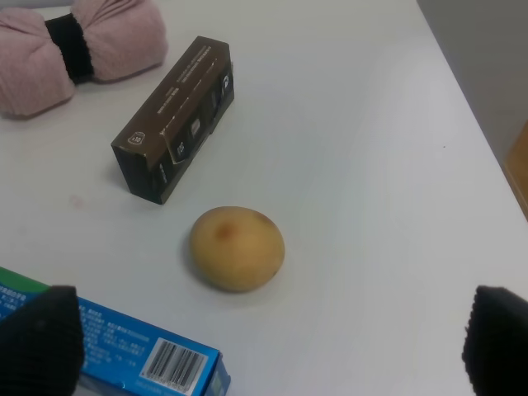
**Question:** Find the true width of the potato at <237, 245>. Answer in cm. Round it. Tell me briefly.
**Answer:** The span of the potato at <237, 245> from edge to edge is 7 centimeters.

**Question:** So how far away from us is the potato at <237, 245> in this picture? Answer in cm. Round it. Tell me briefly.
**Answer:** The potato at <237, 245> sits 36 centimeters from the camera.

